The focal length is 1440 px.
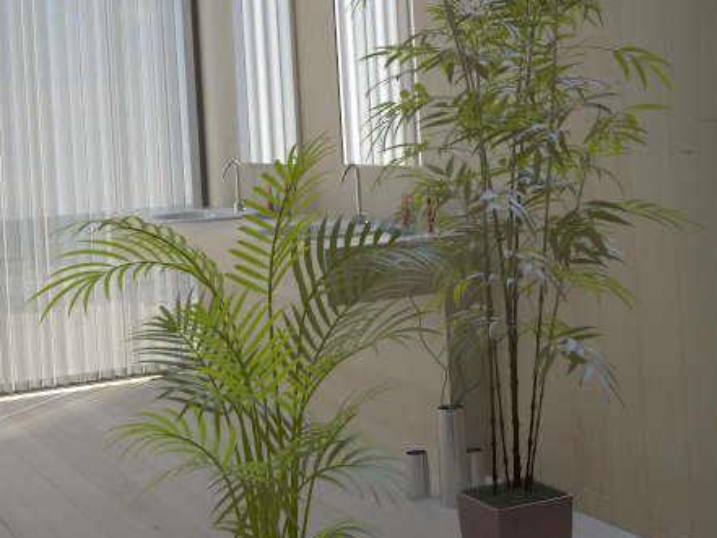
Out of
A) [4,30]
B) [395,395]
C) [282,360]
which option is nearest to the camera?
[282,360]

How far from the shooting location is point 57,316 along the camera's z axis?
657 centimetres

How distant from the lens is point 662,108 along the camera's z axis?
3.46m

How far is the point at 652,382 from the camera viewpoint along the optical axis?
12.5 ft

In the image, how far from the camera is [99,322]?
21.9 ft

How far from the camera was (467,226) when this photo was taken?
11.2ft

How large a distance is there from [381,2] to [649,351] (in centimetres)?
182

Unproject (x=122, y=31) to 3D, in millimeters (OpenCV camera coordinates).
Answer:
(-1079, -1085, 6538)

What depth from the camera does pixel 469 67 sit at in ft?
10.4

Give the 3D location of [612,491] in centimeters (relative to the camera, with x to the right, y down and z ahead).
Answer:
(70, 61, 405)

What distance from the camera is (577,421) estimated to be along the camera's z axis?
13.7 ft

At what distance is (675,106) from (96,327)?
12.1 feet

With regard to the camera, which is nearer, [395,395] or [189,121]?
[395,395]

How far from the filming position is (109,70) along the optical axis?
21.5 feet

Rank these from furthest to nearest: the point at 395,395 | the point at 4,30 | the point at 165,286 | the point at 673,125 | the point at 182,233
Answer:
the point at 165,286 → the point at 4,30 → the point at 182,233 → the point at 395,395 → the point at 673,125

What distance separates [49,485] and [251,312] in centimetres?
228

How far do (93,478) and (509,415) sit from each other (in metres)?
1.45

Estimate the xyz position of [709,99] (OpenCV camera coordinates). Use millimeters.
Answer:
(857, -411, 3466)

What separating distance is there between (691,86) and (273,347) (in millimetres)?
1266

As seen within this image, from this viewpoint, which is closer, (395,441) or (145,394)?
(395,441)

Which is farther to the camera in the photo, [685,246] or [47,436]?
[47,436]

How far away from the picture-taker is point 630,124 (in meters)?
3.53

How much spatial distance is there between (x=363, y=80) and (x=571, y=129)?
1.37 meters
